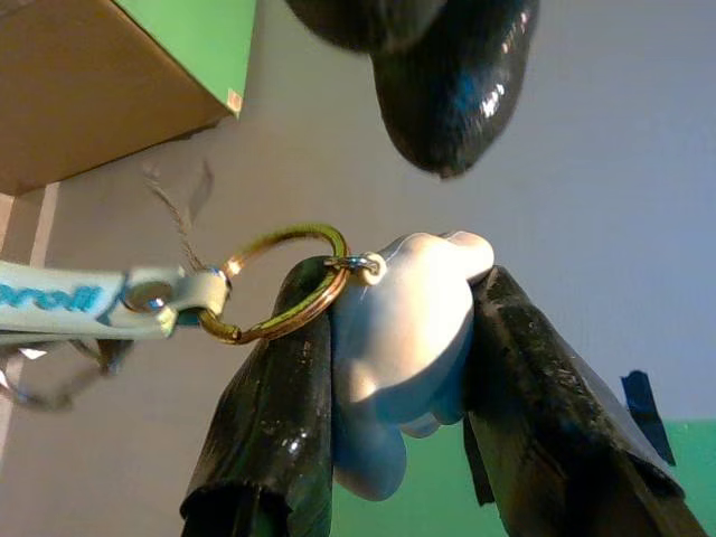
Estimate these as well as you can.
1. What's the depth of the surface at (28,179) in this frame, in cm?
The surface at (28,179) sits about 80.9 cm away.
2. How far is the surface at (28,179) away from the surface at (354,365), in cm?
My estimate is 95.7 cm.
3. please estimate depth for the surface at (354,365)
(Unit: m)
Around 0.072 m.
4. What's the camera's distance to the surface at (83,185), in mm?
The camera is 824 mm from the surface at (83,185).
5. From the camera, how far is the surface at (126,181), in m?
Somewhere near 0.790 m.
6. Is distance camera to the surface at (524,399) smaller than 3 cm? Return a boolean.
false
